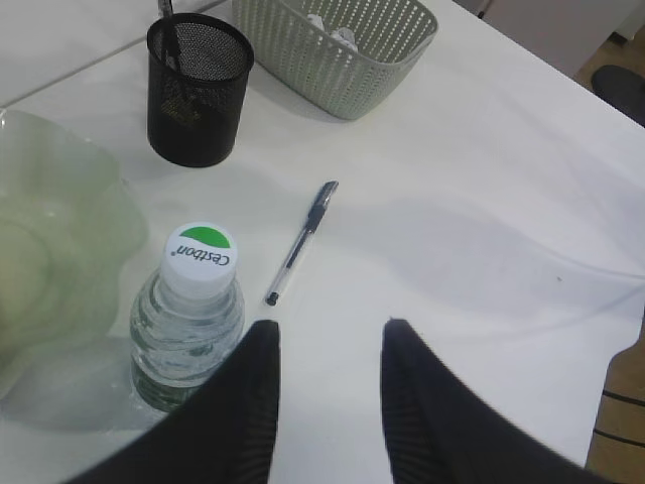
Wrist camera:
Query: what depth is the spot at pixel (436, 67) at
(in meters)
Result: Seen from the camera, the spot at pixel (436, 67) lies at a depth of 0.68 m.
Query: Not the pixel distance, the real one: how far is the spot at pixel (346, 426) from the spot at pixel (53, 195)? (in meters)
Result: A string stretched from the spot at pixel (346, 426) to the spot at pixel (53, 195) would measure 0.29 m.
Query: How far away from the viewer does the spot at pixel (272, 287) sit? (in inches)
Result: Along the camera's viewing axis, the spot at pixel (272, 287) is 16 in out.
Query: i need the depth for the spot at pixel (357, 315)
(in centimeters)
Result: In this image, the depth of the spot at pixel (357, 315) is roughly 43 cm.
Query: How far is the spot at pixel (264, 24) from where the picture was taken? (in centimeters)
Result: The spot at pixel (264, 24) lies at roughly 52 cm from the camera.
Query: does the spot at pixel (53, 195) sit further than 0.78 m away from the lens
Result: No
